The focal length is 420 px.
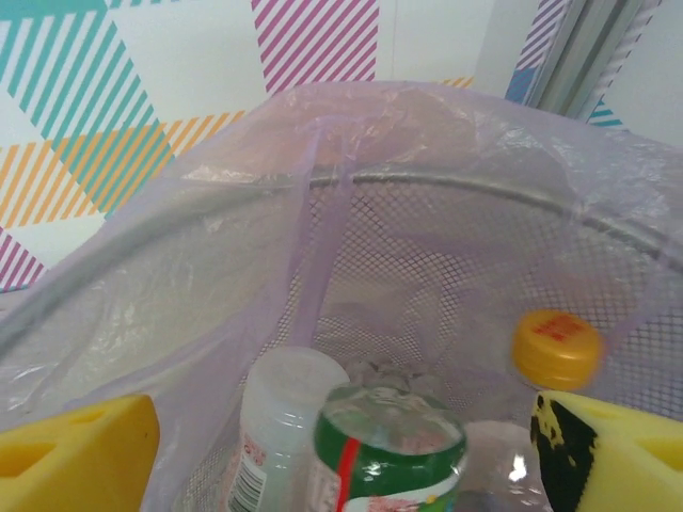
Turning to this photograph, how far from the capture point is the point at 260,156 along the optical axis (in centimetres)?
12.8

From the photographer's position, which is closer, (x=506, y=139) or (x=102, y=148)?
(x=506, y=139)

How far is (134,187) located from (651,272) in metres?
0.381

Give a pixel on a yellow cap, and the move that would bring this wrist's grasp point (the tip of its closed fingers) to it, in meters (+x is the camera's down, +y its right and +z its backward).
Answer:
(558, 349), offset (-0.004, 0.074, -0.048)

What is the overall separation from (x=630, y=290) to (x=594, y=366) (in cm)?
2.8

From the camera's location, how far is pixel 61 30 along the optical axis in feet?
0.856

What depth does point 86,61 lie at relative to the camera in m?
0.280

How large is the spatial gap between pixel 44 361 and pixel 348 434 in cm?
10.3

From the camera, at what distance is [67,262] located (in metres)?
0.121

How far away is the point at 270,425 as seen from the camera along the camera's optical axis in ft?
0.635

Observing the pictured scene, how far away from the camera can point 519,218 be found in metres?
0.142

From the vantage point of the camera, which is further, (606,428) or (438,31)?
(438,31)

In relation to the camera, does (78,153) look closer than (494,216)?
No

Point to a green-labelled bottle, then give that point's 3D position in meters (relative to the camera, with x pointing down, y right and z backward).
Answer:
[390, 453], at (0.072, 0.019, -0.152)

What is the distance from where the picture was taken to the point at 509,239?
0.490 feet

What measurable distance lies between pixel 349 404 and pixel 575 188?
0.383 feet

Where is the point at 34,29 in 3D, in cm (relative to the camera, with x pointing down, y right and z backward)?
(-14.1, -18.7, -25.7)

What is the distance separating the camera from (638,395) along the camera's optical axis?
149mm

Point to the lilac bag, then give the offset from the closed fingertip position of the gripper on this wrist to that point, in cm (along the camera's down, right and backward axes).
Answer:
(320, 181), offset (-5.9, -0.7, -4.2)

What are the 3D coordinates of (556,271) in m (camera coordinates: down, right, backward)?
(0.005, 0.079, -0.149)
